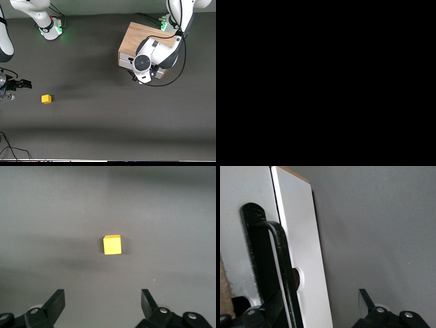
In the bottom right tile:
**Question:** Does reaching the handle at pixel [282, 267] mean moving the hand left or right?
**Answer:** Left.

